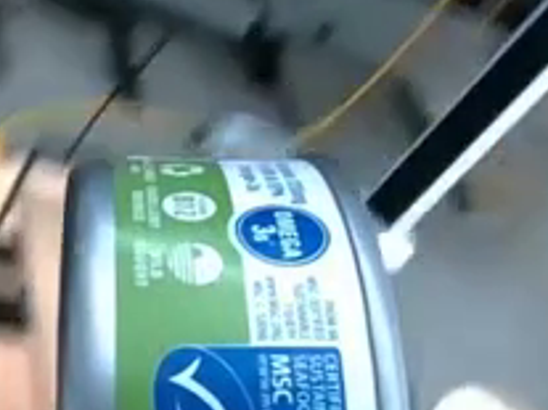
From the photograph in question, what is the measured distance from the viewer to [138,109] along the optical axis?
2.584m

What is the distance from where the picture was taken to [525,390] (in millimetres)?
2691

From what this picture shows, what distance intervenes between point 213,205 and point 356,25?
3.778m

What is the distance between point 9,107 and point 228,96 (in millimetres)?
884

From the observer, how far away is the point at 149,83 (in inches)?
107.66

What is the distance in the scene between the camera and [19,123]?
7.359 ft

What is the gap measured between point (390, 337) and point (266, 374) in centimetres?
1.4

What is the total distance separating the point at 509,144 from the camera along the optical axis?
400.4 centimetres

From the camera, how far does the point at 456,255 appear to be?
3029mm

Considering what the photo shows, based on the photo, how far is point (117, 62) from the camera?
107.95 inches

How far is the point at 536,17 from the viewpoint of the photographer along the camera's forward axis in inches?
94.35

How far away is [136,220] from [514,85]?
8.084 feet

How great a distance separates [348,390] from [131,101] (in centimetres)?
256.4

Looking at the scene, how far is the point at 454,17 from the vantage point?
412.7 centimetres

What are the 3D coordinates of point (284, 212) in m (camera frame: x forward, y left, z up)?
(0.099, -0.001, -0.001)

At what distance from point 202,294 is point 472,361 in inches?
104.80

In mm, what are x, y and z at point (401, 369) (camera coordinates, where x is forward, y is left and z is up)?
(90, -13, -17)

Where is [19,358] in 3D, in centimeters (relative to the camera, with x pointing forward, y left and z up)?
(61.9, 19.2, -11.5)
